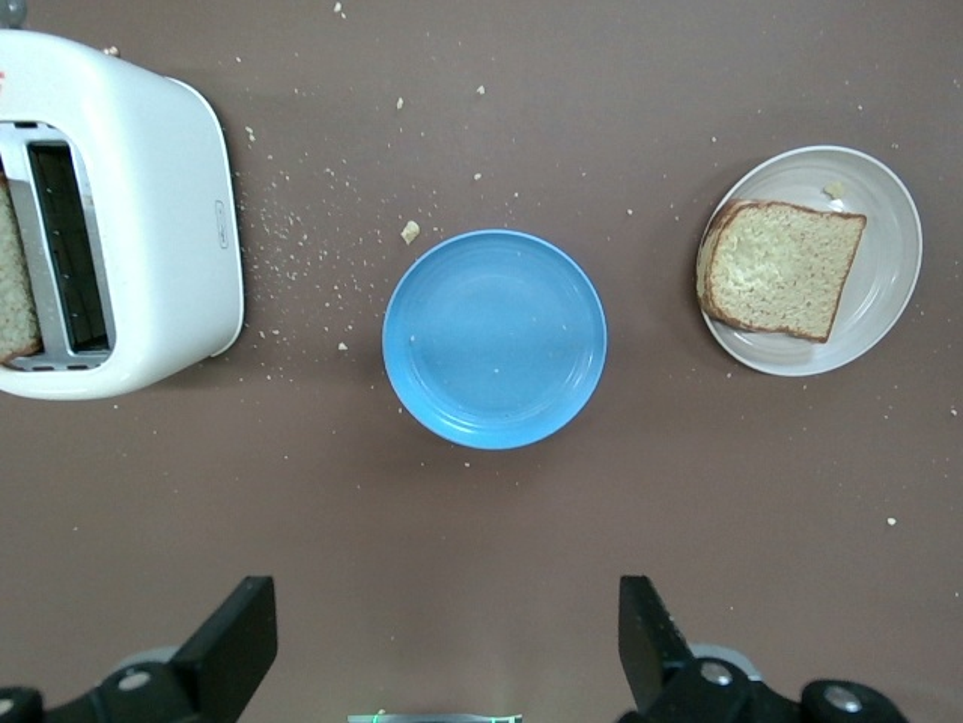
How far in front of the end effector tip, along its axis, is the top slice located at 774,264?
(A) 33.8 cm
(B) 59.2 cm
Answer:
A
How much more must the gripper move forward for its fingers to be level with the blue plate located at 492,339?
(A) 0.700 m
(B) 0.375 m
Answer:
B
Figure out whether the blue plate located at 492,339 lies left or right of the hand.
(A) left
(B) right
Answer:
B
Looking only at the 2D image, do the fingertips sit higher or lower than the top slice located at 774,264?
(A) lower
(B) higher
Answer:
A
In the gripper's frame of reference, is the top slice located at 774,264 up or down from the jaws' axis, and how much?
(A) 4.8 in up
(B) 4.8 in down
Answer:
A
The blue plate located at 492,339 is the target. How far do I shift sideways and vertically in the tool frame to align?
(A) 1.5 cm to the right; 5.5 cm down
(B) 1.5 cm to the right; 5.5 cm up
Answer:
B
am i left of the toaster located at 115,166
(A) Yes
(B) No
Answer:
B
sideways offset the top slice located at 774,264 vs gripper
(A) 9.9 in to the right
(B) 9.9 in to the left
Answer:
A
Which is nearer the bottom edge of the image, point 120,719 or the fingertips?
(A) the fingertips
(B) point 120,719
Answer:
B
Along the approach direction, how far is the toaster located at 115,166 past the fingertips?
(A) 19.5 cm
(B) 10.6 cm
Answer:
A
